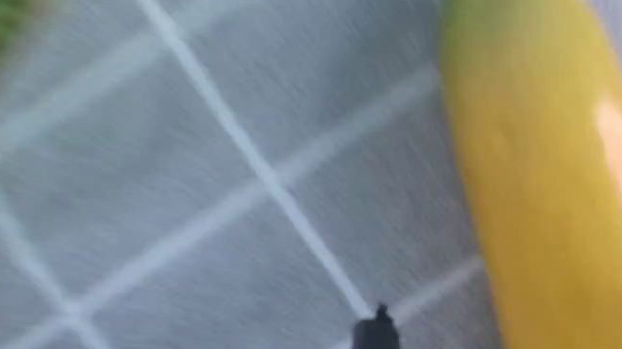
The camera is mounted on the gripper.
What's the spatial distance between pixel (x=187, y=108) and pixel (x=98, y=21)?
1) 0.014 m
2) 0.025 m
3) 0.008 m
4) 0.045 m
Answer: 2) 0.025 m
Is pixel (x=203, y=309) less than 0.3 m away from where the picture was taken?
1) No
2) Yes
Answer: 2) Yes
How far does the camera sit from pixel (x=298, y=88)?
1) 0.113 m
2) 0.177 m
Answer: 2) 0.177 m
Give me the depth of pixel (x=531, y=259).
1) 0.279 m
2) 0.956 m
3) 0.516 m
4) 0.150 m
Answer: 4) 0.150 m
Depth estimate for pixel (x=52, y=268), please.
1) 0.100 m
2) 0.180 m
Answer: 2) 0.180 m
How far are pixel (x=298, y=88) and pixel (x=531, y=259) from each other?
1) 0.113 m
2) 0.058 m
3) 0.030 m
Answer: 2) 0.058 m
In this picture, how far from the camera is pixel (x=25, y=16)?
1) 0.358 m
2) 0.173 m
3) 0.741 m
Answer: 2) 0.173 m
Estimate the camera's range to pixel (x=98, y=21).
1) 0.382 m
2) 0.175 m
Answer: 2) 0.175 m
